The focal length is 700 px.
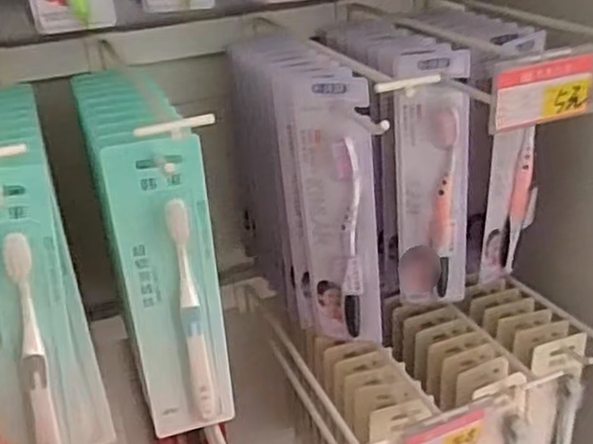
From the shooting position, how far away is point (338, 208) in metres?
0.53

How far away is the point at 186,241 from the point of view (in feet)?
1.50

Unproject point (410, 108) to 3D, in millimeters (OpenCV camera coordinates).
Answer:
(89, -89, 546)

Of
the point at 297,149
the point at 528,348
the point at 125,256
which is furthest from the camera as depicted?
the point at 528,348

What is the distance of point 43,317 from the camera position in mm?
440

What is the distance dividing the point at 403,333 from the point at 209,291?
1.031 feet

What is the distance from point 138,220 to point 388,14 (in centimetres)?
34.1

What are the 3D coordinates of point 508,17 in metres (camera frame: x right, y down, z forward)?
(0.185, -0.179, 0.604)

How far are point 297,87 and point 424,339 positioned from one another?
308mm

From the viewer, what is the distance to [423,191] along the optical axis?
57.4 cm

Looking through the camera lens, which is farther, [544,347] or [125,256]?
[544,347]

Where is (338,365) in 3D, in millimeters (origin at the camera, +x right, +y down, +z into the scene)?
(41, 139, 682)

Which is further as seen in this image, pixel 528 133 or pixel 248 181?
pixel 248 181

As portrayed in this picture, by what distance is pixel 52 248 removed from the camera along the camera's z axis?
0.43 meters

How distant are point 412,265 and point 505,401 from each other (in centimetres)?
14.8

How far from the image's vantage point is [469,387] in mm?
622

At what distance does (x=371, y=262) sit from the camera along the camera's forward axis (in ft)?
1.79

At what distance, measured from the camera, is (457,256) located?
2.003 feet

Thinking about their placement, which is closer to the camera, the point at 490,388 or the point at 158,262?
the point at 158,262

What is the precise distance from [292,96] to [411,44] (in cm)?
13.0

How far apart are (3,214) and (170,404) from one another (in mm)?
196

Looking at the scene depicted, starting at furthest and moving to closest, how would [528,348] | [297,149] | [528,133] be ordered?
[528,348]
[528,133]
[297,149]

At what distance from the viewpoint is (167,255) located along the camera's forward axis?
46.2cm
